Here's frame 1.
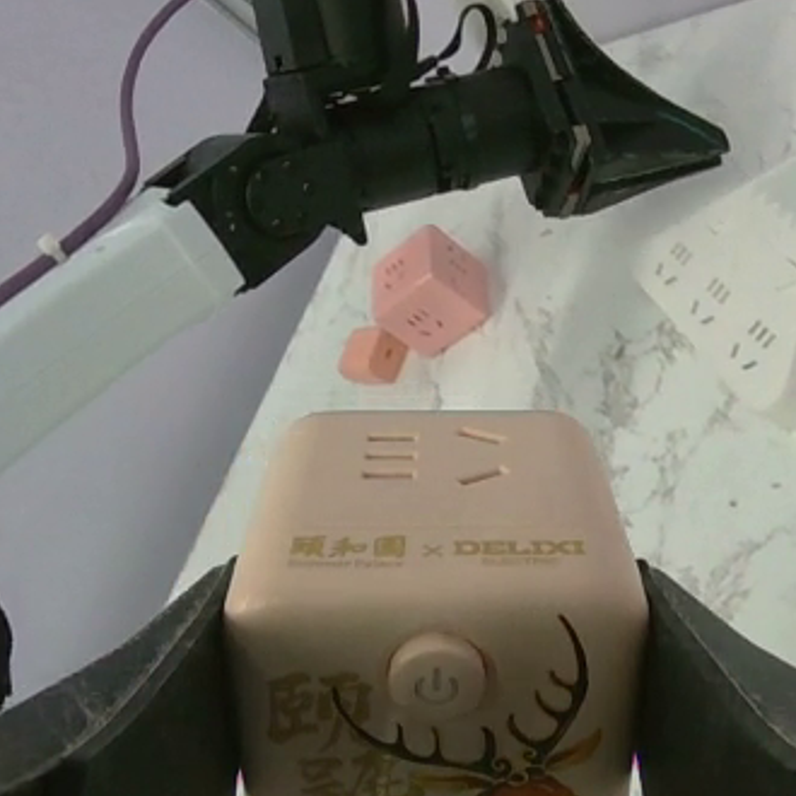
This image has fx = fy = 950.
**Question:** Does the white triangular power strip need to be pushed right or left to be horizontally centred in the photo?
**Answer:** left

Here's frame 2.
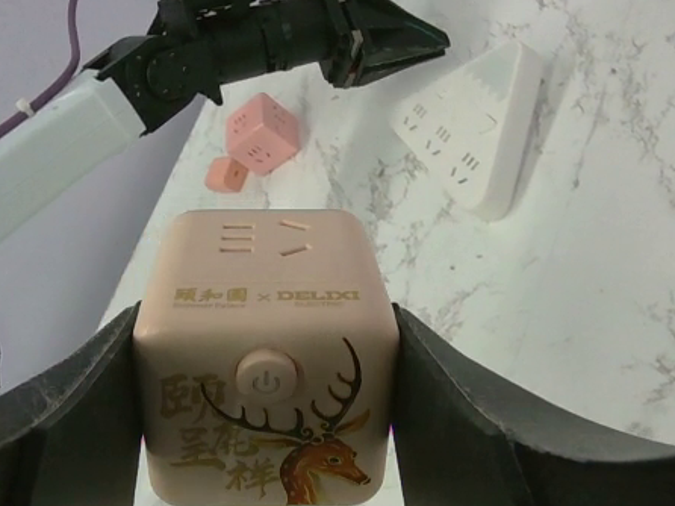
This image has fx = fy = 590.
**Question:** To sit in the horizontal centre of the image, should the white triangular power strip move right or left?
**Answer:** left

